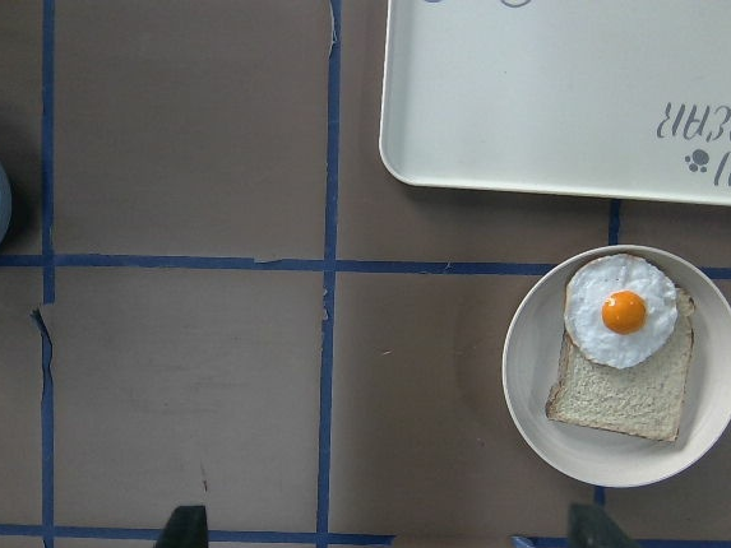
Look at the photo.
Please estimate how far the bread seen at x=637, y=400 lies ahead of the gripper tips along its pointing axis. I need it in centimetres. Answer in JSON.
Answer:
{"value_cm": 32.7}
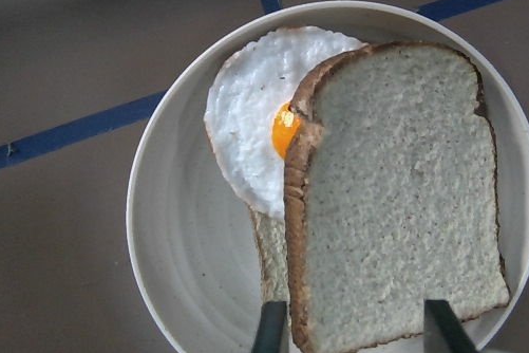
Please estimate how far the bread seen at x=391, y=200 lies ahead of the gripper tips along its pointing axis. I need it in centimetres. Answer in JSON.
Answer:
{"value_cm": 6.1}
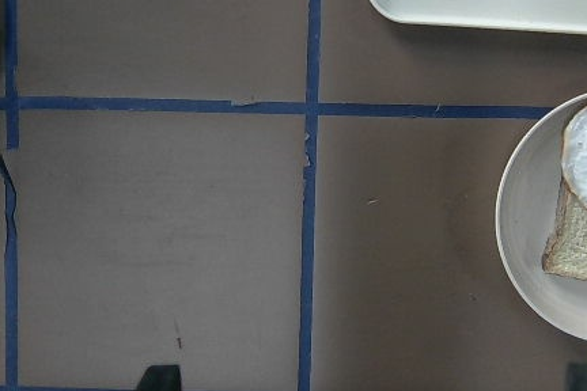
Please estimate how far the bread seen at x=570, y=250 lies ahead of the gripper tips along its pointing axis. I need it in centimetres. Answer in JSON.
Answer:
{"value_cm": 32.8}
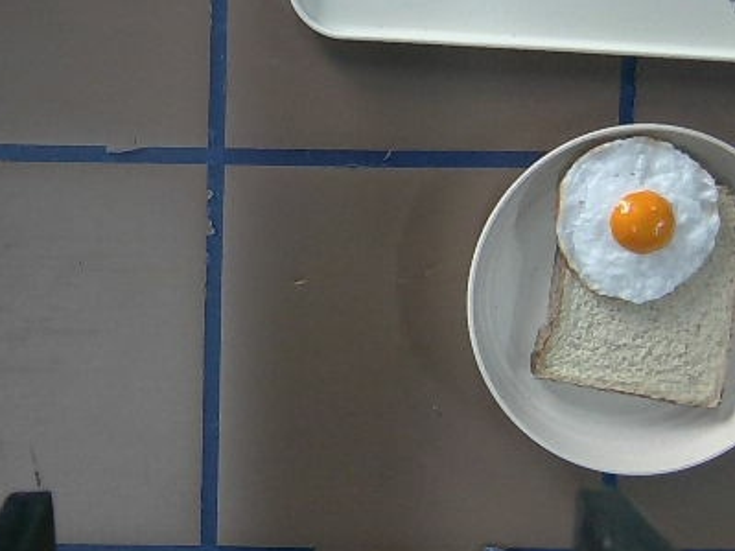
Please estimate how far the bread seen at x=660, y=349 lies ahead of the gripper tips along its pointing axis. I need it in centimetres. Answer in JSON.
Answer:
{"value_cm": 32.7}
